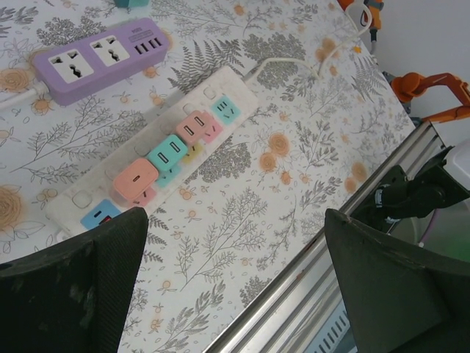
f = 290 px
Q: In the frame, is the white power strip at (74, 205) right or left of the jaws?
A: left
Q: so is the purple power strip at (76, 70) within 50 centimetres of the fingertips in a straight line or what?
A: Yes.
